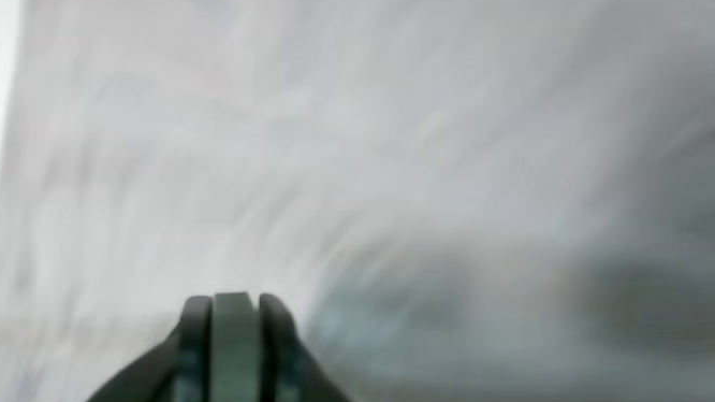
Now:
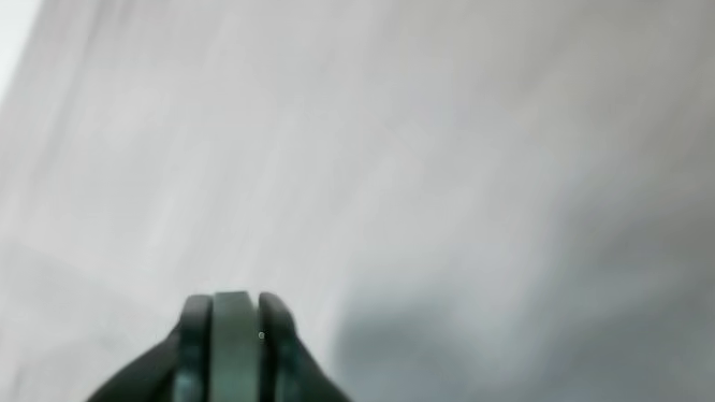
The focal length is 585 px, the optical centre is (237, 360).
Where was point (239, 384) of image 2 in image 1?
moved
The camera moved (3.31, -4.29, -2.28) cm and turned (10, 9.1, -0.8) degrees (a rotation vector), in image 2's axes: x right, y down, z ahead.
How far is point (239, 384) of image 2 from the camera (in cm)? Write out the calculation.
In image 1: it moved, so can't triangulate
Depth by eye ≈ 9.4 cm
